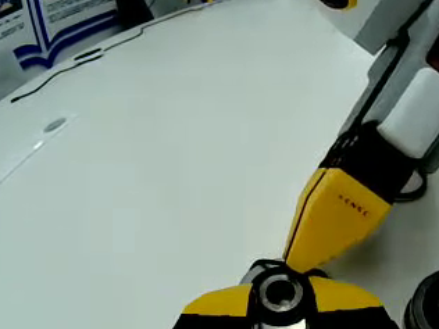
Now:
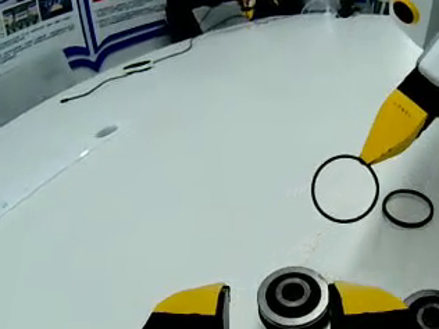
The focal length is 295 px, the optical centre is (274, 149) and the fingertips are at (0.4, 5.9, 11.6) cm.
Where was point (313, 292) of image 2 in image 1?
[305, 289]
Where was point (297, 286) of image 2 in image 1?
[285, 284]
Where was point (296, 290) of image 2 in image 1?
[284, 288]
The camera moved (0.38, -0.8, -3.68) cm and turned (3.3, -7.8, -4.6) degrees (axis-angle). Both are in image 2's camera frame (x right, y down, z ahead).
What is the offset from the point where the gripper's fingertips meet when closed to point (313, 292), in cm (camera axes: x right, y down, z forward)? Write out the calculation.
Same point in image 1: (305, 289)
Lens distortion: large, but it mostly cancels out here
Corrected for the turn = (305, 289) rotated by (-3.3, 7.8, 4.6) degrees = (335, 318)
Parallax in y = 318 - 292 = 26 px
Pixels from centre = 318 - 149 = 169 px
Depth = (focal length · move down - pixels from centre · move ahead) / parallax = (295 · (-0.8) - 169 · (-3.68)) / 26 = (-236 - (-621.92)) / 26 = 385.92 / 26 = 14.8 cm
Right of the camera ≈ 2.2 cm
Down from the camera ≈ 7.9 cm
Offset = (right, down, depth) - fingertips = (2.2, 7.9, 14.8) - (0.4, 5.9, 11.6) = (1.8, 2.0, 3.2) cm
If I closed now, would that point be between the fingertips? no
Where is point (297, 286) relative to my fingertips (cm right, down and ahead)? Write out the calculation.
Same point in image 1: (285, 284)
Lens distortion: too large to triangulate
Depth by eye ≈ 15.4 cm
Right of the camera ≈ 1.4 cm
Down from the camera ≈ 7.8 cm
Offset = (right, down, depth) - fingertips = (1.4, 7.8, 15.4) - (0.4, 5.9, 11.6) = (1.0, 1.9, 3.8) cm
If I closed now, would that point be between the fingertips? no
